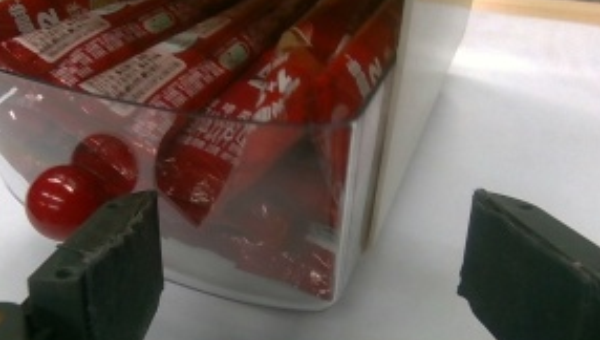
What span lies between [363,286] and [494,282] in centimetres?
6.9

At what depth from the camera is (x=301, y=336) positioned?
0.139 metres

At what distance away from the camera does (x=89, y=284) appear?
0.207 feet

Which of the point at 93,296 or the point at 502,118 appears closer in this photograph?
the point at 93,296

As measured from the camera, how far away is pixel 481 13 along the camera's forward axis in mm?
311

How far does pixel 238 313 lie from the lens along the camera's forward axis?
0.144m

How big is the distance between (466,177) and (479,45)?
120mm

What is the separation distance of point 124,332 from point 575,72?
0.266 meters

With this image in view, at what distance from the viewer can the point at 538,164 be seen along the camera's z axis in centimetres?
19.8

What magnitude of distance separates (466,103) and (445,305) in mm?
119

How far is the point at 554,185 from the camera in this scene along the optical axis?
0.189 meters

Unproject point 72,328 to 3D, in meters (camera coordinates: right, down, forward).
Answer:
(-0.033, 0.023, 0.062)

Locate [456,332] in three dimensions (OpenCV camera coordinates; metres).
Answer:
(0.048, 0.050, 0.140)

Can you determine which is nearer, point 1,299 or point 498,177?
point 1,299

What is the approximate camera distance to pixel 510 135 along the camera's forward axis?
0.213m

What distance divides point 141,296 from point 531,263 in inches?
2.66

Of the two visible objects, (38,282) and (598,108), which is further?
(598,108)

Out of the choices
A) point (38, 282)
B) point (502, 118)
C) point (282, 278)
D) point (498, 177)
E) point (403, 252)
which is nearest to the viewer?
point (38, 282)

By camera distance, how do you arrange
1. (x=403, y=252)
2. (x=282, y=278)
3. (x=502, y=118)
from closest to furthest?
(x=282, y=278)
(x=403, y=252)
(x=502, y=118)

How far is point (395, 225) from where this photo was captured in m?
0.172

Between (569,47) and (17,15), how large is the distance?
281 millimetres

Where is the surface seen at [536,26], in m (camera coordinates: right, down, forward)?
(0.147, -0.090, 0.298)

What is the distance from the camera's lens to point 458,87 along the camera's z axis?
0.243 metres
